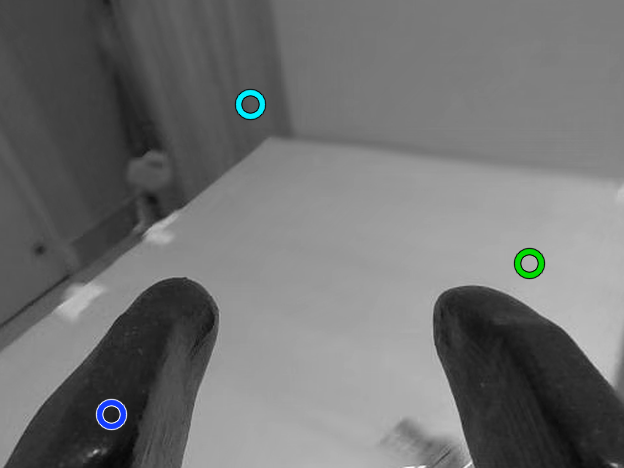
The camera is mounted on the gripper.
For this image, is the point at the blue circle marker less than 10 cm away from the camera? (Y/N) Y
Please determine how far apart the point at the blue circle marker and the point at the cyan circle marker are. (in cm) 84.8 cm
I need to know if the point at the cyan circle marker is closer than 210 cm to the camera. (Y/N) Y
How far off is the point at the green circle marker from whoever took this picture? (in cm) 42.7 cm
